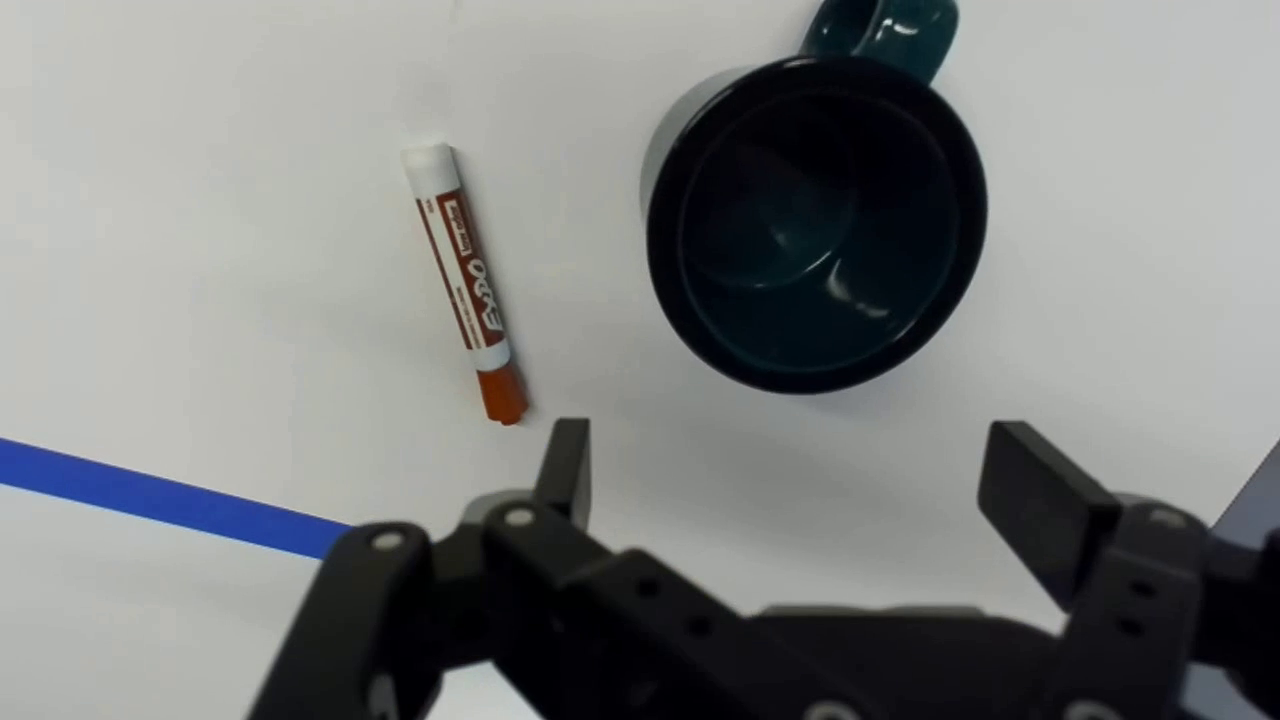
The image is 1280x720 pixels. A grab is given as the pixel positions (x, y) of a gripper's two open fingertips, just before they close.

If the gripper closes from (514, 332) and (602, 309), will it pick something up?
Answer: No

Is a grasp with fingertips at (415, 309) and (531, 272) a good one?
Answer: Yes

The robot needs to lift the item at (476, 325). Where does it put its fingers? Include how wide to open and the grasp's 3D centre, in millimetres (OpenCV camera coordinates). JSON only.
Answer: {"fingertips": [[428, 307], [519, 285]], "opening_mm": 39, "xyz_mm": [-71, -28, 305]}

